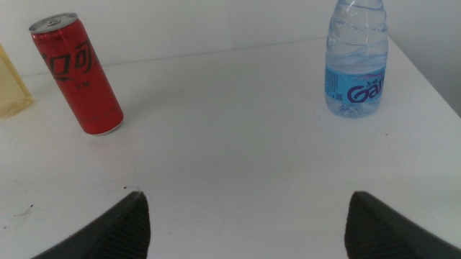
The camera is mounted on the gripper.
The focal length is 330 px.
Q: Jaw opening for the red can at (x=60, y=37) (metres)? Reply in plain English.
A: To grasp the red can at (x=60, y=37), the gripper must open about 0.053 m.
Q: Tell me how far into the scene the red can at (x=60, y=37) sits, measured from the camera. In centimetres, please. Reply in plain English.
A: Relative to the camera, the red can at (x=60, y=37) sits at a depth of 35.2 cm.
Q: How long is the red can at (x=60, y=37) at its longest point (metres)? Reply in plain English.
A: A ruler laid along the red can at (x=60, y=37) would read about 0.155 m.
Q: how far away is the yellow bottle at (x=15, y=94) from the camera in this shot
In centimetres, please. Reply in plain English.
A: From the lens, the yellow bottle at (x=15, y=94) is about 52.7 cm away.
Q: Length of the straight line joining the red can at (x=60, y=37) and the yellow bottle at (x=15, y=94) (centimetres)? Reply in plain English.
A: The segment joining the red can at (x=60, y=37) and the yellow bottle at (x=15, y=94) has a length of 24.4 cm.
